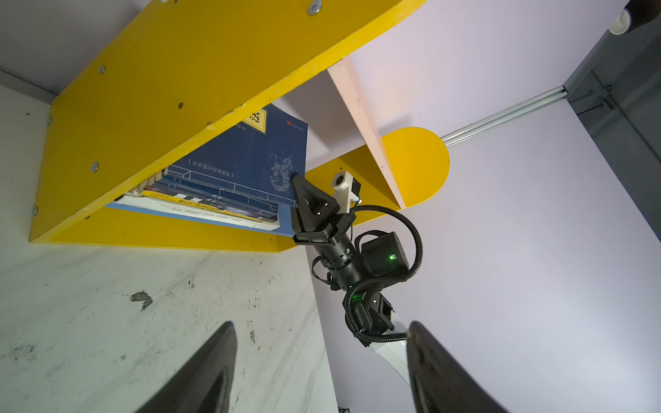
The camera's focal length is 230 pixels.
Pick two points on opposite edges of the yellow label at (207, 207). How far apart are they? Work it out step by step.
True size ≈ 16.5 cm
Opposite edges: (142, 192), (259, 219)
Size in pixels = √((259 - 142)² + (219 - 192)²) = 120 px
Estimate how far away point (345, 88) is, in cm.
17.9
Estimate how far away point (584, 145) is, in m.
0.672
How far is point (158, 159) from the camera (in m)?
0.201
